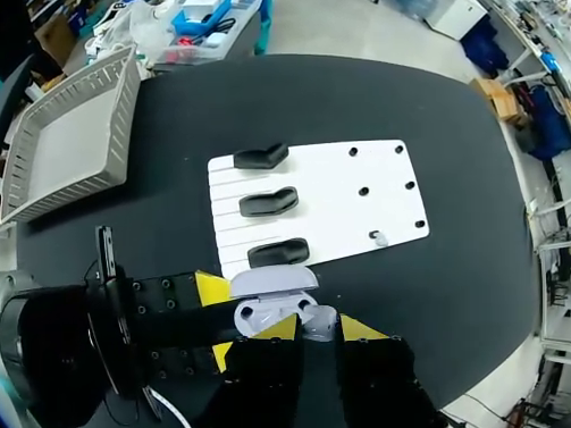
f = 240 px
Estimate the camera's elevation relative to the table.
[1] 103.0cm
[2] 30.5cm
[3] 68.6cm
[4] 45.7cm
[2] 30.5cm
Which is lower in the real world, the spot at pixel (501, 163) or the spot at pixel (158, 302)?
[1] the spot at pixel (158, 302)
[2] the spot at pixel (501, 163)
[2] the spot at pixel (501, 163)
